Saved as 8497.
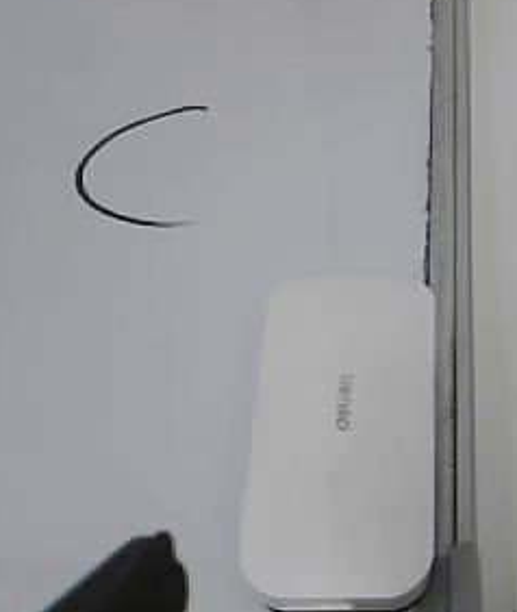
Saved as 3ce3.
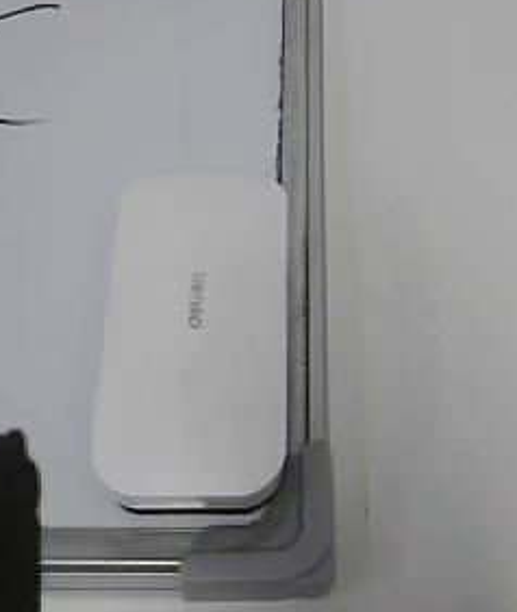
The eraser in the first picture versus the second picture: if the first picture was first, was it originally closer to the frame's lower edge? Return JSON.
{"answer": "yes"}
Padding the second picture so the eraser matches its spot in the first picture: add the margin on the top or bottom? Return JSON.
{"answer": "top"}
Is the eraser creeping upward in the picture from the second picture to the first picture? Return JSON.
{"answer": "no"}
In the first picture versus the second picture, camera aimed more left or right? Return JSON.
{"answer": "left"}
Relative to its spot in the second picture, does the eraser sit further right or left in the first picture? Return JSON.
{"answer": "right"}
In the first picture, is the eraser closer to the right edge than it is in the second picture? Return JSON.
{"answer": "yes"}
